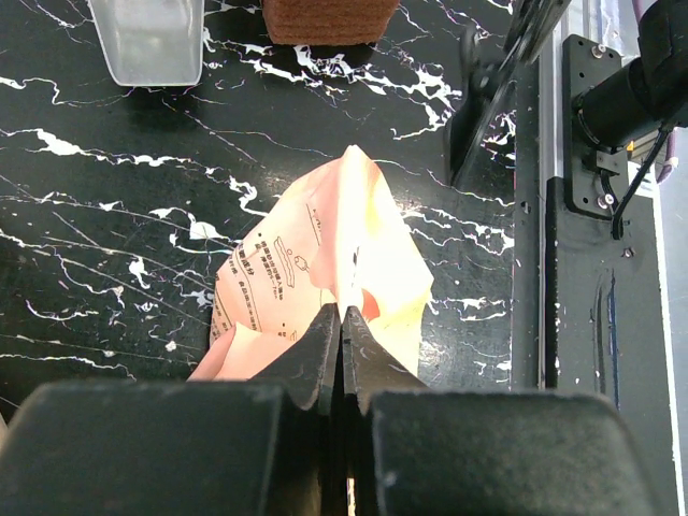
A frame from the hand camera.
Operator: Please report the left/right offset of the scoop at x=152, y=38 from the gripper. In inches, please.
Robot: 5.6 in to the left
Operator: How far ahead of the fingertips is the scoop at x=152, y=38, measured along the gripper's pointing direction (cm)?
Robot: 24.0 cm
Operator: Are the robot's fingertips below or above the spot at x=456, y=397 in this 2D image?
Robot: above
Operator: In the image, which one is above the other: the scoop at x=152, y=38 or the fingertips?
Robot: the scoop at x=152, y=38
